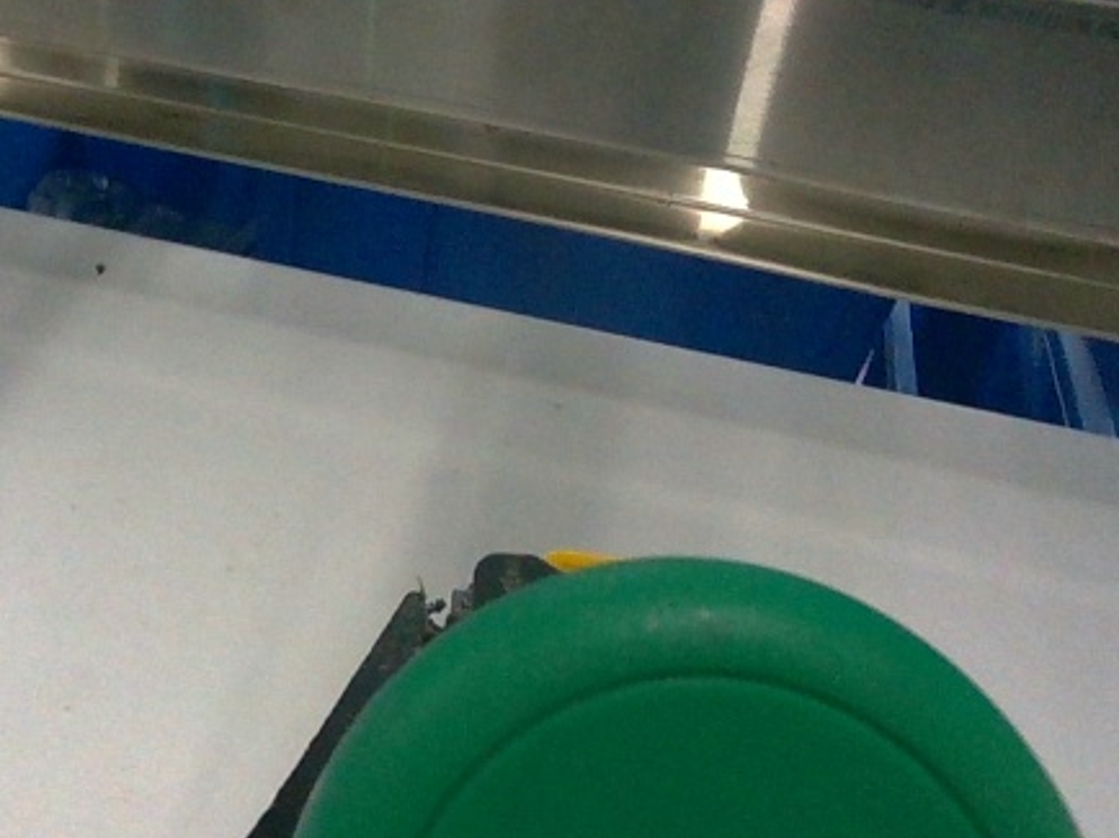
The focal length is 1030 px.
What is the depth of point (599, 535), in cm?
36.3
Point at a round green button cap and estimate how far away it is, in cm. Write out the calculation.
Position in the image: (666, 777)
Edge pixels: (323, 777), (1045, 777)
Apparent span = 1045 - 323 = 722 px
Real span ~ 4.5 cm
Distance = focal length * real span / apparent span = 1030 * 4.5 / 722 = 6.4 cm
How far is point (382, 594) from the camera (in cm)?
33.9
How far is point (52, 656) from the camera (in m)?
0.32
